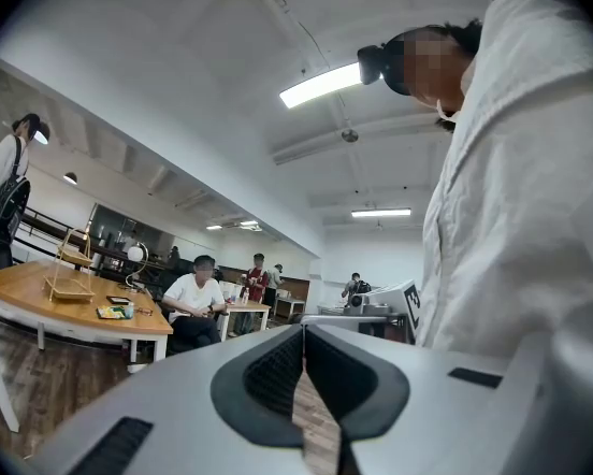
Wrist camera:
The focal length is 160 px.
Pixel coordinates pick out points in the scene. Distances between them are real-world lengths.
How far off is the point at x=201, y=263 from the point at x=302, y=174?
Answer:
2.84 m
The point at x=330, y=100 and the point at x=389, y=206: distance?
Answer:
I get 2.80 m.
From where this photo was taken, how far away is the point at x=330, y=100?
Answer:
1.90 m or so.
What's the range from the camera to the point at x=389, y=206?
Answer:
Estimated at 3.68 m.
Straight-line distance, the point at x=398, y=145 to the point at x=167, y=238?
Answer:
Estimated: 7.51 m.
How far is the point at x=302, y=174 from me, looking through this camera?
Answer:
The camera is 3.48 m from the point at x=302, y=174.
